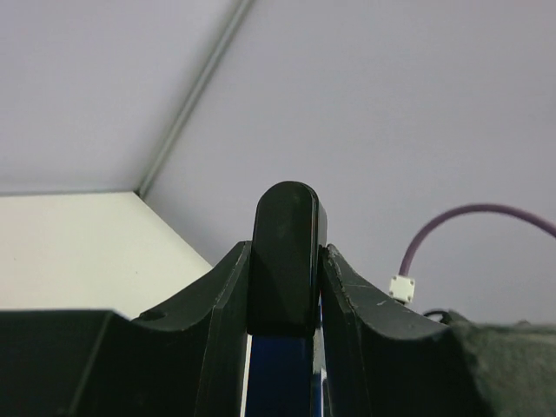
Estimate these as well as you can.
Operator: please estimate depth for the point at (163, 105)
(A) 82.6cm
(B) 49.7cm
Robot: A
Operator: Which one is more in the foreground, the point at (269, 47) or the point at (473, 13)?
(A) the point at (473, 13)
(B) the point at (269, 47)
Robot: A
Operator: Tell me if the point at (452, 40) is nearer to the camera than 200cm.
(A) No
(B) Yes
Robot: B
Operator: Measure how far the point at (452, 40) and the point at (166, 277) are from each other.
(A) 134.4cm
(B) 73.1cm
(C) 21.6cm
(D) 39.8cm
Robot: B
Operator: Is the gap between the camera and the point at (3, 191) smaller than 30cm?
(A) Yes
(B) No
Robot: B
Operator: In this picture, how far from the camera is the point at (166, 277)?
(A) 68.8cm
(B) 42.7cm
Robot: A
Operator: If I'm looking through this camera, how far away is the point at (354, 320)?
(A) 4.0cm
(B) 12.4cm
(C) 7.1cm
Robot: C
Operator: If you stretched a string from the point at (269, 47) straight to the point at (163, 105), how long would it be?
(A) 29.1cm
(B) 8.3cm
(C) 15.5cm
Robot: A
